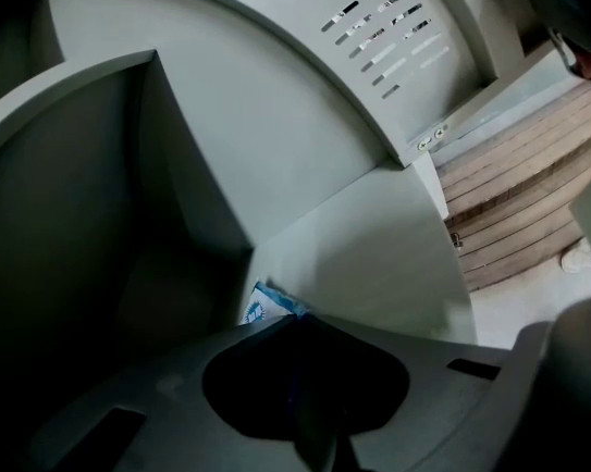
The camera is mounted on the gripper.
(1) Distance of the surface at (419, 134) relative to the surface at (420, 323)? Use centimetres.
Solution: 12.0 cm
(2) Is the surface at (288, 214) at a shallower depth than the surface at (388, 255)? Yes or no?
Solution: No
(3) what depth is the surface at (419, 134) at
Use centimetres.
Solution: 8.9 cm
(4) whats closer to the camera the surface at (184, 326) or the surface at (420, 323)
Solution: The surface at (420, 323)
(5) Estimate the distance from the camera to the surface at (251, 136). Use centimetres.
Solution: 11.5 cm
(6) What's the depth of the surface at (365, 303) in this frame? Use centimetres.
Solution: 8.7 cm
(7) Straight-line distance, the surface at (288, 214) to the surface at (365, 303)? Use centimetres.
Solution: 13.0 cm
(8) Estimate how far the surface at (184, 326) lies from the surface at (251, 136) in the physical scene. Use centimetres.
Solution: 37.0 cm
